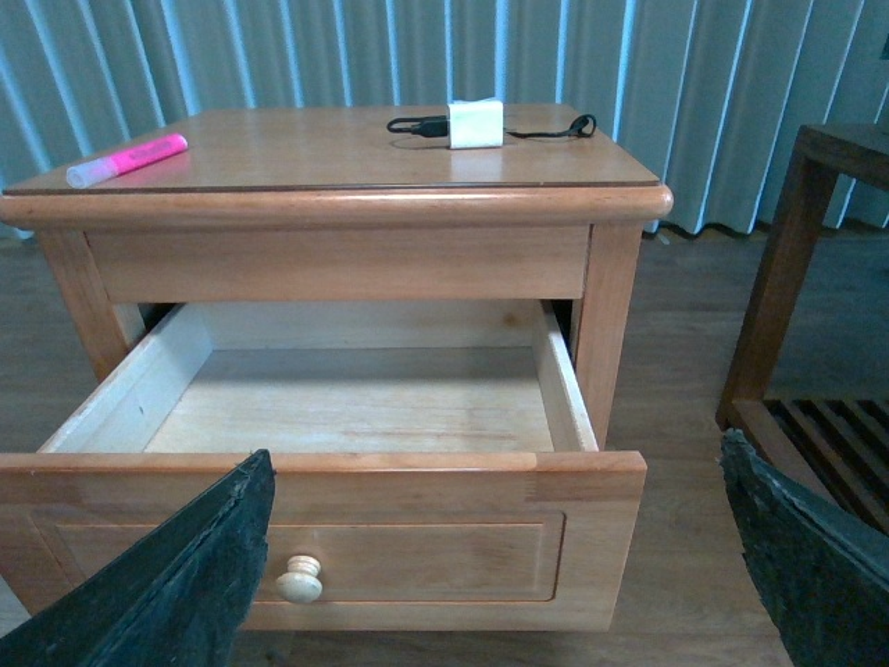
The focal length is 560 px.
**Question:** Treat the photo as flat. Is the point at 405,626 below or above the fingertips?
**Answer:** Below

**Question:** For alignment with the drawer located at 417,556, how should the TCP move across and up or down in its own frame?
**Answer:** Left: 0.02 m, then down: 0.19 m

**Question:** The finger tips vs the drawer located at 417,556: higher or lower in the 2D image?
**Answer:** Higher

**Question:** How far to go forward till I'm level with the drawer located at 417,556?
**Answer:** 0.13 m

